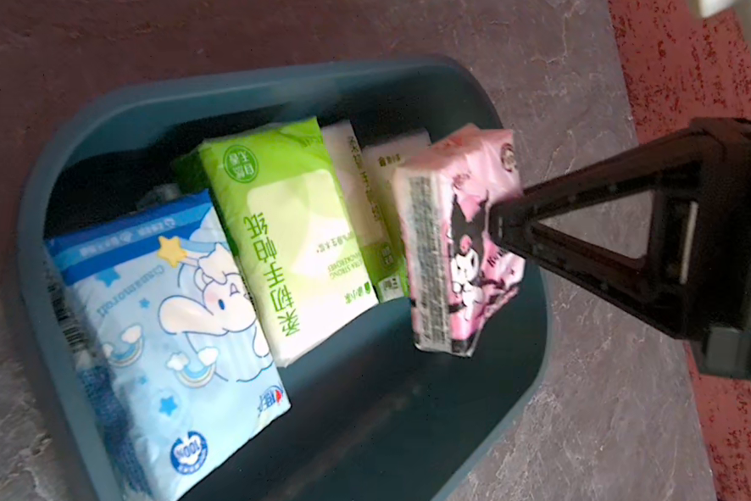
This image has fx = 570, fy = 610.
Q: To pass between the light green pack seen at (267, 174) and the blue cartoon pack seen at (153, 286) without going around either, which side of the blue cartoon pack seen at (153, 286) should the fingers skim past, right or left?
[A] right [B] left
A: [A] right
Q: If I put my fingers on the left side of the blue cartoon pack seen at (153, 286), from the camera's view, are they between the blue cartoon pack seen at (153, 286) and the light green pack seen at (267, 174)?
[A] no [B] yes
A: [A] no
